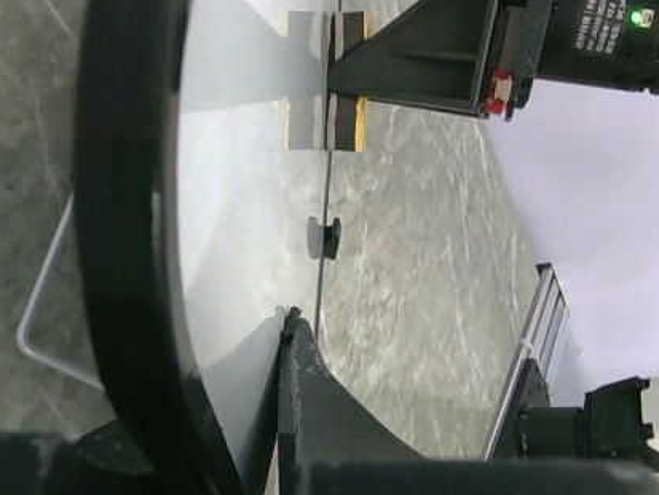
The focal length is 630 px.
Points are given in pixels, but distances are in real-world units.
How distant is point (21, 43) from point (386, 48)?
6.80 inches

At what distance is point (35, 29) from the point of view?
0.928 ft

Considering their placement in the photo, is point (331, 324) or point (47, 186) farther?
point (331, 324)

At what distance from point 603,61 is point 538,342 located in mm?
556

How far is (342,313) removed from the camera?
0.451 metres

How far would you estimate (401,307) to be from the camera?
0.524m

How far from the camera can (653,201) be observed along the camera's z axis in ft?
2.592

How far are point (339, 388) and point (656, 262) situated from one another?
0.841 m

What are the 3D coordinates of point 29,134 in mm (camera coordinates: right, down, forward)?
(-134, -50, 271)

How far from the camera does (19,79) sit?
27.2 centimetres

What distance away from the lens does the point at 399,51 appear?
311mm

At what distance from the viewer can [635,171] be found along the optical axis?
778mm

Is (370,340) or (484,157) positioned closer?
(370,340)

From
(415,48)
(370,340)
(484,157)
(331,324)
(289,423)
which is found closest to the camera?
(289,423)

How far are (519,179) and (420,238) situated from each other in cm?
32.5

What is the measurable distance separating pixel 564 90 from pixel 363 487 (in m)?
0.803

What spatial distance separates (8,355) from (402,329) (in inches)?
13.11

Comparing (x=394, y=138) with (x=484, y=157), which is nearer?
(x=394, y=138)

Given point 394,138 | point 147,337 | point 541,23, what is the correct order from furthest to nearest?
point 394,138 > point 541,23 > point 147,337

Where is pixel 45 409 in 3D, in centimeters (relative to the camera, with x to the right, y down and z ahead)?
(-12.0, 6.9, 25.5)

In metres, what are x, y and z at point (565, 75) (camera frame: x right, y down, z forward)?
(0.111, -0.081, 0.304)

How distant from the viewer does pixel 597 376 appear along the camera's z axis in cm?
95.8

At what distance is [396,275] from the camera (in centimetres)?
52.6
